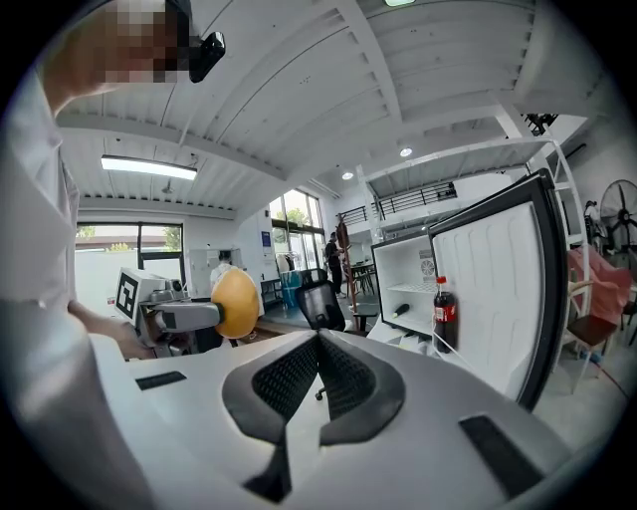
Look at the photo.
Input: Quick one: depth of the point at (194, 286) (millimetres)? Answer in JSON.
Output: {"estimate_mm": 2185}
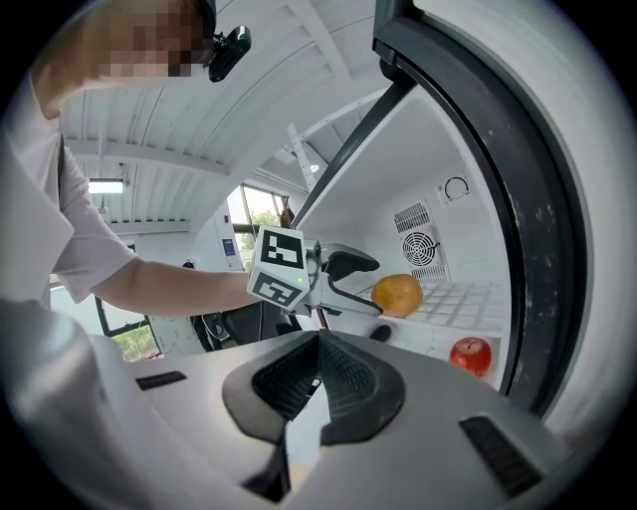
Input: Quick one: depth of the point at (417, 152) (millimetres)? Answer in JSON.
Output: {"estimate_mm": 156}
